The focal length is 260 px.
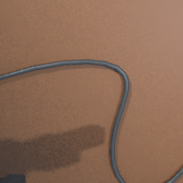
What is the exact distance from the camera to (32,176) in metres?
0.205

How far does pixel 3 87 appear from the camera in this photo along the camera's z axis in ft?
0.602

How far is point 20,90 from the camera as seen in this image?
18.4cm

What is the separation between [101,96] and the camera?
7.31 inches

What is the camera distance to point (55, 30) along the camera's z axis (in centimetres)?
17.3

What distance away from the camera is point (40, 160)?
0.201 m

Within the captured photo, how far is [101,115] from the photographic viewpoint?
7.47 inches

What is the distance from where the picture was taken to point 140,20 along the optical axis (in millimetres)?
171

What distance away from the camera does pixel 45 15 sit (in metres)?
0.170

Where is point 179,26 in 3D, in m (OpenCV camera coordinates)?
(0.056, -0.041, 0.172)

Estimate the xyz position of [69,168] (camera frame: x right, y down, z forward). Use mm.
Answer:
(-18, 61, 203)
